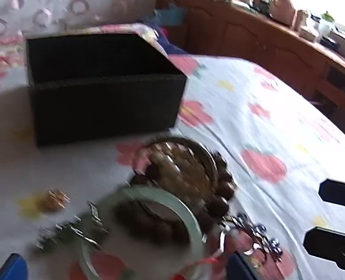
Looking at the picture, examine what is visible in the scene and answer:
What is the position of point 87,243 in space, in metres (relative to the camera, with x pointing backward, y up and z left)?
(-0.148, -0.060, 0.048)

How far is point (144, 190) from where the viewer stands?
0.167 m

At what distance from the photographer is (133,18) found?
2.118 meters

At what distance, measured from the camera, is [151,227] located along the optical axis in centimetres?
16.2

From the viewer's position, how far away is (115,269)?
0.143 m

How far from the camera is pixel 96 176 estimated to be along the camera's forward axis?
0.197 meters

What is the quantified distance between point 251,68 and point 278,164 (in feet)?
0.900

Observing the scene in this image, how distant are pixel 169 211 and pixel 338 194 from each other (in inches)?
5.09

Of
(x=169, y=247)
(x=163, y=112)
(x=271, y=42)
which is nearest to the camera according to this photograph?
(x=169, y=247)

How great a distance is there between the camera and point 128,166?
212mm

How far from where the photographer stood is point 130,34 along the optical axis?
30.5 centimetres

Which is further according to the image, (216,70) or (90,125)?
(216,70)

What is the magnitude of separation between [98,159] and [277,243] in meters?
0.145

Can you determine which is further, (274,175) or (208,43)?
(208,43)

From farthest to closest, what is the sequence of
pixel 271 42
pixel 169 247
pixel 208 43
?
1. pixel 208 43
2. pixel 271 42
3. pixel 169 247

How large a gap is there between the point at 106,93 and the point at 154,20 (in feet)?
5.777

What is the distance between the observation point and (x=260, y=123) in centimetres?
32.2

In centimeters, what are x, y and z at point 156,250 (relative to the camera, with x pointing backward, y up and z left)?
(-15.9, -6.7, 0.9)

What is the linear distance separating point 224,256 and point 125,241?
0.065 m

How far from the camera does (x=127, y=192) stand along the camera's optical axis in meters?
0.166

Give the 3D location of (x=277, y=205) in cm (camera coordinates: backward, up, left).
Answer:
(-21.8, -5.2, -9.0)

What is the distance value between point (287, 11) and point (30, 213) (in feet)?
5.909

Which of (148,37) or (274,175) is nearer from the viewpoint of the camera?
(274,175)
